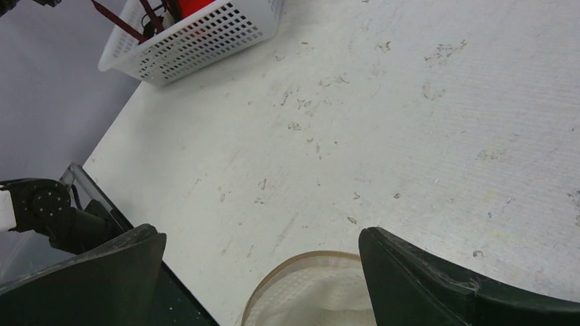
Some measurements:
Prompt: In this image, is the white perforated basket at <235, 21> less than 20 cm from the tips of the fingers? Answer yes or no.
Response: No.

